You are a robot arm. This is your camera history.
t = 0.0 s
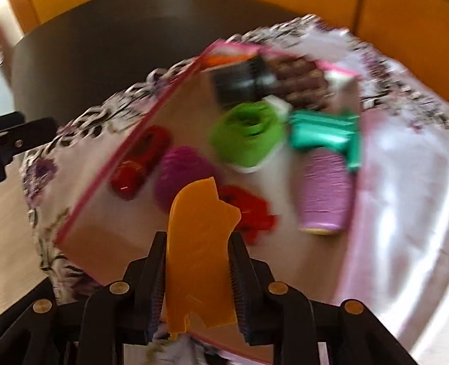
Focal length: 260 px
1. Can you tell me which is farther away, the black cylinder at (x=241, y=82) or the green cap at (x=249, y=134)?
the black cylinder
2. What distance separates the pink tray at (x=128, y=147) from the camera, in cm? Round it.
20cm
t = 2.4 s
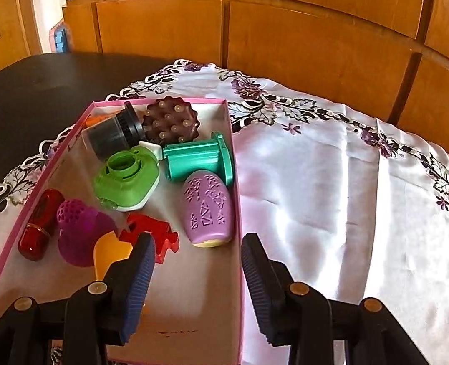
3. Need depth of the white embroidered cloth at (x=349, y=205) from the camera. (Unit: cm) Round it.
25cm
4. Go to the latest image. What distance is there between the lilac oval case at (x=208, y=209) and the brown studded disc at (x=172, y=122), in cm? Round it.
11cm
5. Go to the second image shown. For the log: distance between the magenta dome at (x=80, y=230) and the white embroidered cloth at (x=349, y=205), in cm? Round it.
26cm
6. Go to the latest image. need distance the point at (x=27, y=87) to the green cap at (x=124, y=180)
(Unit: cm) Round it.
49cm
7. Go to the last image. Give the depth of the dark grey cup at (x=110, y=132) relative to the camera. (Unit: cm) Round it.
24cm
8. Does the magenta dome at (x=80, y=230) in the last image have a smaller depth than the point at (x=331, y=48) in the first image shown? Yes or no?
yes
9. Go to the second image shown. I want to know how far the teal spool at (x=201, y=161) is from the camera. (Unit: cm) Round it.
23cm
